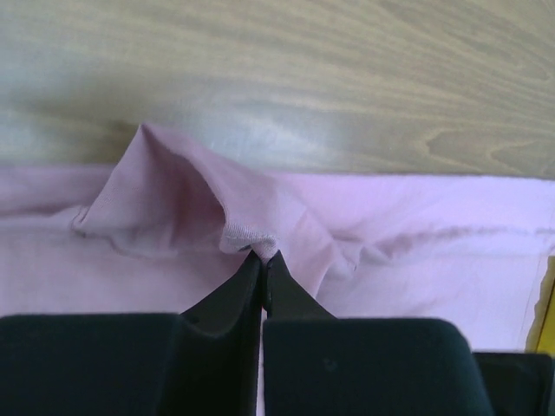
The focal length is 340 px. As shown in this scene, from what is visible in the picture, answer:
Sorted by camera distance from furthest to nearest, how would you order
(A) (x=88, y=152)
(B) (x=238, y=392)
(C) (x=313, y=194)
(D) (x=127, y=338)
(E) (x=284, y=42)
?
(C) (x=313, y=194)
(E) (x=284, y=42)
(A) (x=88, y=152)
(B) (x=238, y=392)
(D) (x=127, y=338)

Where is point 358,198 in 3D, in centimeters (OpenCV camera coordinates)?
(6.4, -1.2, 27.7)

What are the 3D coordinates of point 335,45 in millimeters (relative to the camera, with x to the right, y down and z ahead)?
(39, -118, 238)

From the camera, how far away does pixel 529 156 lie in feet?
1.331

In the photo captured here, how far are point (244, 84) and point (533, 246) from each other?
1.504 ft

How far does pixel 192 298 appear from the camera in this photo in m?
0.216

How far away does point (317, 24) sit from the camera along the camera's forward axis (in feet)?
0.747

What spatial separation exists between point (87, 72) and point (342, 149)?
0.173 m

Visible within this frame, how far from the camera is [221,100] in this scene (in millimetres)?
207

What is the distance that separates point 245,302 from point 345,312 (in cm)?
23.1

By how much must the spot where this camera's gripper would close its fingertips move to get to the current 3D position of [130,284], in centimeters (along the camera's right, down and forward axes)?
(-8.2, 2.4, 5.0)

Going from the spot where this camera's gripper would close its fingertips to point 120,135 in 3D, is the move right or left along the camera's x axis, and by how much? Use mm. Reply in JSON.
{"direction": "left", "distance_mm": 80}

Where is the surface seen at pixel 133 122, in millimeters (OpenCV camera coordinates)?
(-80, -49, 185)

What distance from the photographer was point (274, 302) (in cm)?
8.6

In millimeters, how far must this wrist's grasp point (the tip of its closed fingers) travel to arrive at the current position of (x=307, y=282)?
112

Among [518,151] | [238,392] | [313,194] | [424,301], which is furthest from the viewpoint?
[518,151]

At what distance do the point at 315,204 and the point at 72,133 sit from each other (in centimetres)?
16.1

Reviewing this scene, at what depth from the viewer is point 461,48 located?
11.98 inches

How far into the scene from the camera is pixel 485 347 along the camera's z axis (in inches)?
17.94

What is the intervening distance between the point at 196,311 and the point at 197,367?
3.8 cm

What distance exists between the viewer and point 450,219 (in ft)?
1.136

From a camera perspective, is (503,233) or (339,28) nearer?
(339,28)

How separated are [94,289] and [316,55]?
205 mm

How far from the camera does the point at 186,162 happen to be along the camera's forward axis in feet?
0.609

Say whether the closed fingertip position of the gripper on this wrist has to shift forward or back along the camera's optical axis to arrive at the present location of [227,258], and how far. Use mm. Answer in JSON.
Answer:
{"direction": "forward", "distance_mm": 65}

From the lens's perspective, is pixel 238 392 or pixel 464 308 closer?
pixel 238 392
